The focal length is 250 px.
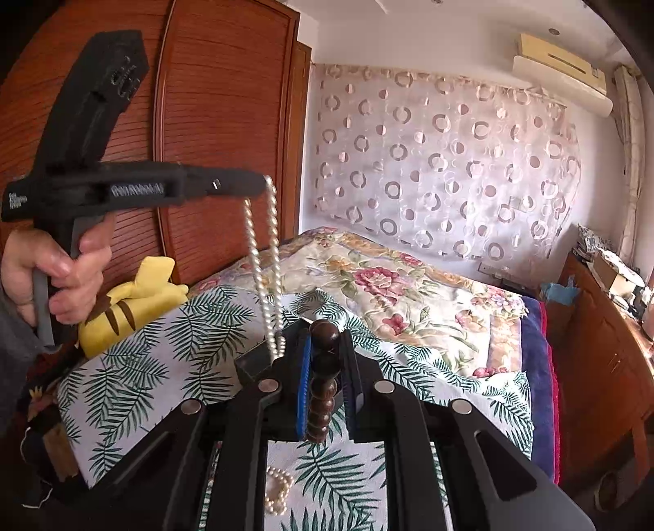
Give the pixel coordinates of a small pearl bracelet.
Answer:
[278,490]

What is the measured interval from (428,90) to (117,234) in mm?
2146

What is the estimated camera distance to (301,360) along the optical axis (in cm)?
9.4

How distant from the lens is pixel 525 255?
151.6 centimetres

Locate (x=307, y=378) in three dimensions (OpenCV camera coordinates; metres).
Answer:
(-0.007, 0.037, 0.086)

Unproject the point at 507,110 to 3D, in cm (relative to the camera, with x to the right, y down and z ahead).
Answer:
(133.3, -122.0, 117.5)

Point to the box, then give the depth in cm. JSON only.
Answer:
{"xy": [256, 362], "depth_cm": 32.7}

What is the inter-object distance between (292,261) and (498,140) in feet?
5.61

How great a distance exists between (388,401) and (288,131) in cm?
142.9

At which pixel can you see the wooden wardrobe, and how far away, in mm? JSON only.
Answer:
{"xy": [221, 123], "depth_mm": 861}

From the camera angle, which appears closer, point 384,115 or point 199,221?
point 199,221

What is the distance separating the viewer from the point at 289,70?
1006 mm

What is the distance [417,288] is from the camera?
1144 millimetres

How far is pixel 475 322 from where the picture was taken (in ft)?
3.04

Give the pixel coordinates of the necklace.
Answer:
[276,267]

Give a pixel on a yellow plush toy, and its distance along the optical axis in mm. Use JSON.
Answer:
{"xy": [135, 298], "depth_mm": 583}

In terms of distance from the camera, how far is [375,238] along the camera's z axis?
2.20 metres

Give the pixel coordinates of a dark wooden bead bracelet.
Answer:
(323,392)

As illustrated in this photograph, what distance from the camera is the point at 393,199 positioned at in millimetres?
1976

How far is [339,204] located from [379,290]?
1.36 metres

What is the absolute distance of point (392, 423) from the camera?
0.210 ft

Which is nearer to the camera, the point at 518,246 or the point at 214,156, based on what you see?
the point at 214,156

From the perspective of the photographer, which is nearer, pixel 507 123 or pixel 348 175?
pixel 507 123
